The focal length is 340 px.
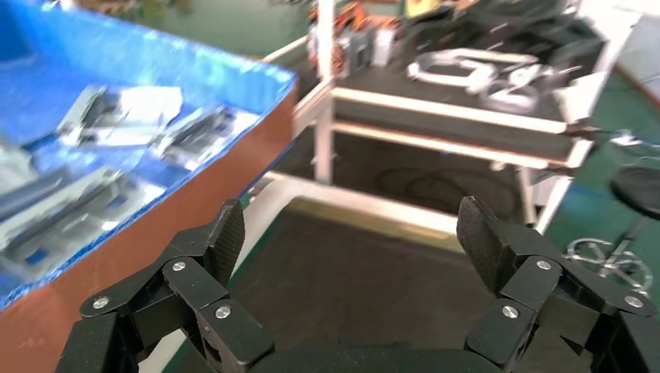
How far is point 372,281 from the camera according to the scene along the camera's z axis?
0.507 meters

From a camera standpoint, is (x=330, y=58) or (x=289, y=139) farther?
(x=330, y=58)

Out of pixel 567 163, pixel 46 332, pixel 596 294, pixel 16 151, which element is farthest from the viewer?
pixel 567 163

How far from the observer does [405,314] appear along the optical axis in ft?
1.524

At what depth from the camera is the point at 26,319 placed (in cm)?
15.2

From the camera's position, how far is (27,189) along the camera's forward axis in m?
0.294

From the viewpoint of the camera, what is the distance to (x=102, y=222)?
0.967 feet

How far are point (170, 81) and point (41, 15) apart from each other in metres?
0.226

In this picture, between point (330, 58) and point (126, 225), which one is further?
point (330, 58)

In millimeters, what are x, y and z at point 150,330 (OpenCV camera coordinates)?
(-53, 41, 99)

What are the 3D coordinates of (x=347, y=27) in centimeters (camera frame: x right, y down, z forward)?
(6.7, -66.0, 136.1)

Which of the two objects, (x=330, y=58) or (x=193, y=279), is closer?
(x=193, y=279)

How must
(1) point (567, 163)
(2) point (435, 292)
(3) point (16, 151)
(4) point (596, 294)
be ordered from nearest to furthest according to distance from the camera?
(4) point (596, 294), (3) point (16, 151), (2) point (435, 292), (1) point (567, 163)

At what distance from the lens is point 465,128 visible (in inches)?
39.30

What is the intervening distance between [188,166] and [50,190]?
0.398ft

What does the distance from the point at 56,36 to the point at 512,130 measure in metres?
1.048

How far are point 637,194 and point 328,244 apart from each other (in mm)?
1274

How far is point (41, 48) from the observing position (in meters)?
0.533

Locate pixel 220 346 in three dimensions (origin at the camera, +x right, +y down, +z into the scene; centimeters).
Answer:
(-2.6, 3.6, 7.8)

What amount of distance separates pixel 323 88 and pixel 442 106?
0.509 metres

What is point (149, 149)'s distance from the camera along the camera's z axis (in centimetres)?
38.6

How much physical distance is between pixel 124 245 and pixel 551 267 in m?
0.204

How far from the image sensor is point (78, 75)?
513 millimetres
